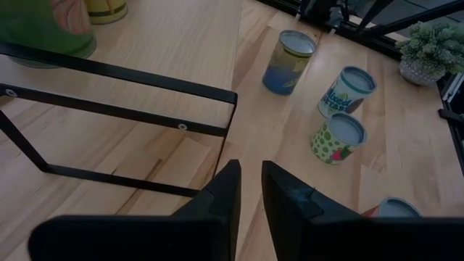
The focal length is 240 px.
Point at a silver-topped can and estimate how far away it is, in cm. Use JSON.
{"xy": [353, 86], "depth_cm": 38.2}
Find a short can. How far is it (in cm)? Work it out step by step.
Position in the image: (341, 136)
Opposite edges: (318, 158), (356, 120)
Span in pixels = sqrt((356 - 318)^2 + (158 - 120)^2) = 54 px
True span: about 8.5 cm
Distance = focal length * true span / span in pixels = 240 * 8.5 / 54 = 37.8 cm
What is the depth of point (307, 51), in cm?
39.0
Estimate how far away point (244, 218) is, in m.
0.301
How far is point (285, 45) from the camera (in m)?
0.386
